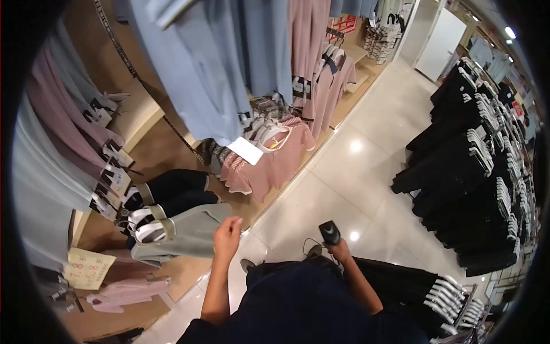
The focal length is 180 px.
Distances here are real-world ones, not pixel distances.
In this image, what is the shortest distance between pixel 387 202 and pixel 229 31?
1.92m

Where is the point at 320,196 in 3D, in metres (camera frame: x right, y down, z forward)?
(0.389, 0.278, 1.630)

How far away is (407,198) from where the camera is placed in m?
1.58

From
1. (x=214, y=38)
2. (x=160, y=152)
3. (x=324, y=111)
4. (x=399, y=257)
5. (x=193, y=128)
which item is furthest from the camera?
(x=399, y=257)

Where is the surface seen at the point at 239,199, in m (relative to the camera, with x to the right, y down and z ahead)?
(-0.355, 0.282, 1.500)

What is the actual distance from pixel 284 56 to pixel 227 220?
449 millimetres

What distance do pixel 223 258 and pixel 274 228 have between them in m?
1.12

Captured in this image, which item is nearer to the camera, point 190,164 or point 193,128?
point 193,128

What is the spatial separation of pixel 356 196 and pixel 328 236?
117.4 cm

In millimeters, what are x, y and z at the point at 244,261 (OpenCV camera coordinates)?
(-311, 831, 1368)

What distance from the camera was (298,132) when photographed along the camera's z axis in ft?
2.96

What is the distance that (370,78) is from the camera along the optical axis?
223.5 cm

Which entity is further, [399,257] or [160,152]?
[399,257]

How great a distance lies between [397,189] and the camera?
163.3cm

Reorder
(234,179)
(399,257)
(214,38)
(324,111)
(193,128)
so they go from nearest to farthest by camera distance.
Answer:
(214,38) → (193,128) → (234,179) → (324,111) → (399,257)

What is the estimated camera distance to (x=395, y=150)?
1.82m

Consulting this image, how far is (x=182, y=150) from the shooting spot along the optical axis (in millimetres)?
838

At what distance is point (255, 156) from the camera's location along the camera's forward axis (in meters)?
0.46

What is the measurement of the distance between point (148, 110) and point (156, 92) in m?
0.31

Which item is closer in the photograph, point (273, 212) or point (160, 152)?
point (160, 152)

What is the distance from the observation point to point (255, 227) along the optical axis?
58.14 inches

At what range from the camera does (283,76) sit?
41.0 cm

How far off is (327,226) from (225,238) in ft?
1.32
